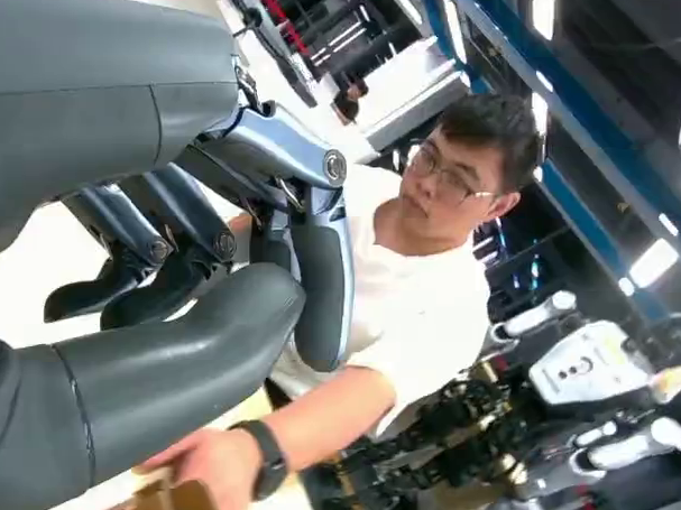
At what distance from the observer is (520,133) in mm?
744

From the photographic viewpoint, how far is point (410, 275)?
86.5 cm

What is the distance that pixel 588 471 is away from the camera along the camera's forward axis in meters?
1.813

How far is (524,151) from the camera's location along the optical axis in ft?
2.466

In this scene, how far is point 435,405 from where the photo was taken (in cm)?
227.1

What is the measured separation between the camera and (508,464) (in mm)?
2081
